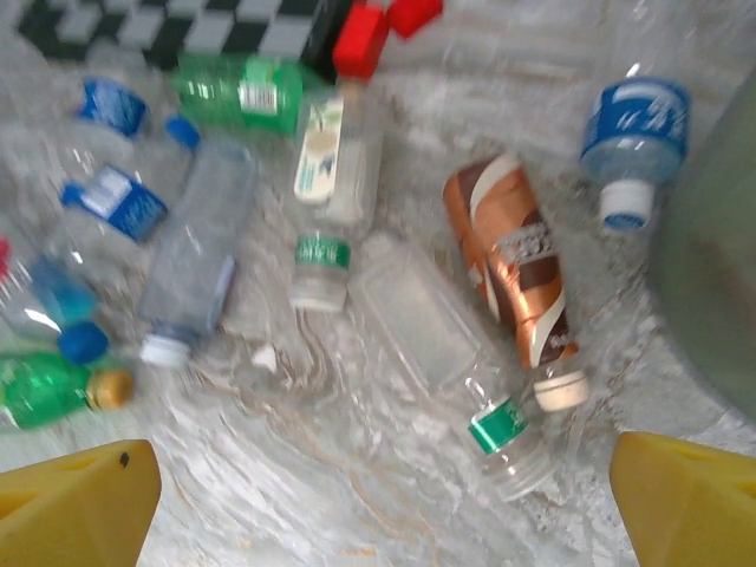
In a top-to-bottom list of what's in the photo, would the blue cap at pixel (83, 341) be placed after the crushed green bottle at pixel (253, 91)?
yes

If the crushed green bottle at pixel (253, 91) stays put and the blue cap at pixel (83, 341) is nudged sideways toward it, is the blue cap at pixel (83, 341) nudged left or right?
right

Suppose a robot must pull the crushed green bottle at pixel (253, 91), not push it, so it lines up with the image centre. Which side of the crushed green bottle at pixel (253, 91) should the gripper hold, right or left?
right

After a vertical cut through the gripper's center, which piece, right or left, should I keep to hold on to the blue cap at pixel (83, 341)?
left

